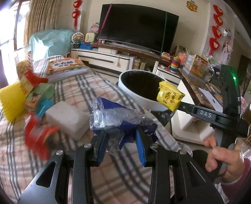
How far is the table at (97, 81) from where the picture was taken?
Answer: 28.2 centimeters
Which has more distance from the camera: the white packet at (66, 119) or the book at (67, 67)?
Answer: the book
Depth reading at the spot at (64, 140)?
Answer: 14.1 centimeters
